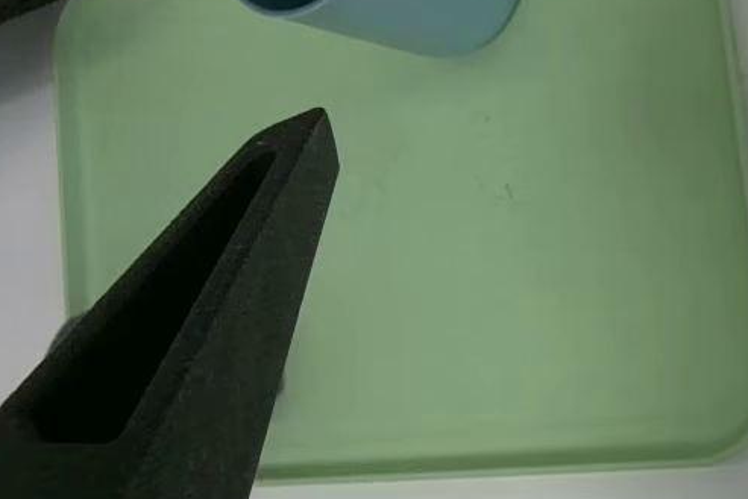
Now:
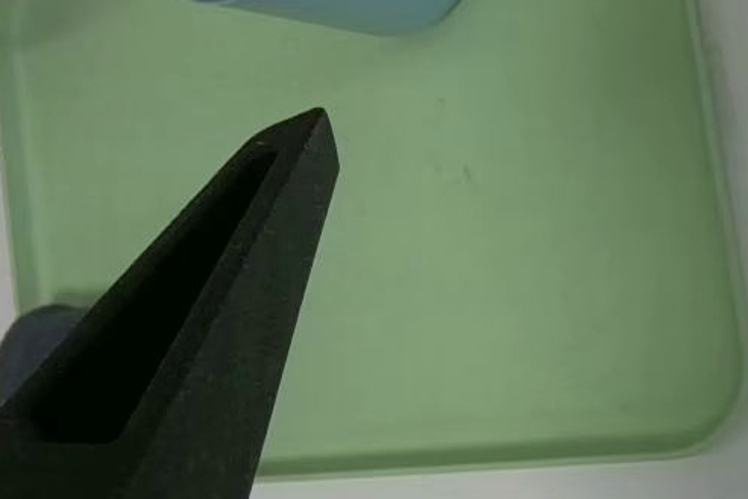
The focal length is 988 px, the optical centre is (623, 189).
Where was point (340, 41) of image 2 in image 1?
[390, 63]
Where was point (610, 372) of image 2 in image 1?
[640, 382]
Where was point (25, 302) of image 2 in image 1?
[72, 309]
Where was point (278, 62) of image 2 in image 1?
[330, 82]
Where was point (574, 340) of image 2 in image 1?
[605, 351]
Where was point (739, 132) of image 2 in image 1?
out of view
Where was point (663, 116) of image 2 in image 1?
[697, 137]
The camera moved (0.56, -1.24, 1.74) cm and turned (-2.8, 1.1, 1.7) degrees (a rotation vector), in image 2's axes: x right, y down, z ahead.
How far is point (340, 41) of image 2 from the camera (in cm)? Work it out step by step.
Same point in image 1: (390, 63)
Lens distortion: small
Without the rotation = (390, 63) rotated by (2.8, -1.1, -1.7) degrees = (364, 20)
Parallax in x = 364 - 340 = 24 px
Pixels from centre = 364 - 623 = -259 px
Depth = (focal length * move right - pixels from centre * move ahead) / parallax = (988 * 0.56 - (-259) * 1.74) / 24 = (553.28 - (-450.66)) / 24 = 1003.94 / 24 = 41.8 cm
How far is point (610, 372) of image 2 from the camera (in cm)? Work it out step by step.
Same point in image 1: (640, 382)
Lens distortion: small
Without the rotation = (640, 382) rotated by (2.8, -1.1, -1.7) degrees = (626, 332)
Parallax in y = 332 - 372 = -40 px
Pixels from centre = 332 - 189 = 143 px
Depth = (focal length * move down - pixels from centre * move ahead) / parallax = (988 * (-1.24) - 143 * 1.74) / (-40) = (-1225.12 - 248.82) / (-40) = -1473.94 / (-40) = 36.8 cm
